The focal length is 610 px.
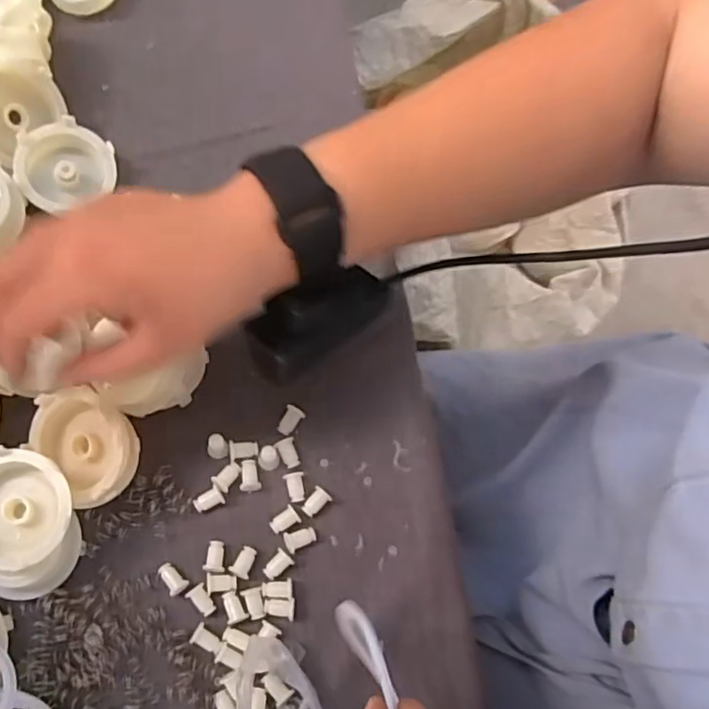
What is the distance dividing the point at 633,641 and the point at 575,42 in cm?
25.7

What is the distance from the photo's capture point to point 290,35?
1.560ft

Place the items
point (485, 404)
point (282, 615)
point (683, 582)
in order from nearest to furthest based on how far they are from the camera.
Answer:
point (683, 582) < point (282, 615) < point (485, 404)

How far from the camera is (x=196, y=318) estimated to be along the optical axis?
0.830 ft

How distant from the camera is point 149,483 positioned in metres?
0.312

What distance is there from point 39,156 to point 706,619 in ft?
1.384

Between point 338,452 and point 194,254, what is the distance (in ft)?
0.476

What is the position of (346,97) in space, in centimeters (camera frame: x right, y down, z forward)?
(-1.2, -16.0, 44.5)

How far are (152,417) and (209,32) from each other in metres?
0.285

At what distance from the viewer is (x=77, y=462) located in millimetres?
301

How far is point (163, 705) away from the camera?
0.270 metres

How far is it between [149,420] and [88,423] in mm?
34

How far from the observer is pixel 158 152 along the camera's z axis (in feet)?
1.305

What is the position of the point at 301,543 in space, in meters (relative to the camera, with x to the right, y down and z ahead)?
(-0.029, 0.101, 0.311)

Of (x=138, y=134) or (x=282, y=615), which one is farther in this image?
(x=138, y=134)

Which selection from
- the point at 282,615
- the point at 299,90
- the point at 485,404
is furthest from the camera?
the point at 485,404

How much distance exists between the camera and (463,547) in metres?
0.462

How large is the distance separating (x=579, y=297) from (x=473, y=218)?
33.0cm

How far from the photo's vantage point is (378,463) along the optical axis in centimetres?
34.3

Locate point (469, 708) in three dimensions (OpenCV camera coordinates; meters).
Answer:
(0.053, 0.167, 0.272)

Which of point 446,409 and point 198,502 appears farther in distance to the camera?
point 446,409

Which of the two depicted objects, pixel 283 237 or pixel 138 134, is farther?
pixel 138 134

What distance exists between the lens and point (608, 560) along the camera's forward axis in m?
0.363
